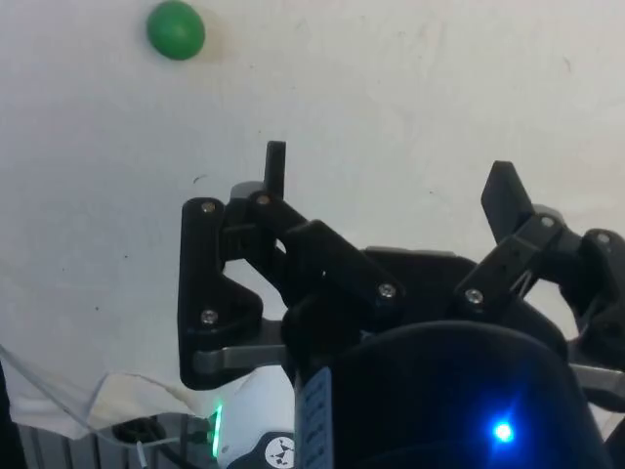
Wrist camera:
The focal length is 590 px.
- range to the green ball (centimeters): 44.9
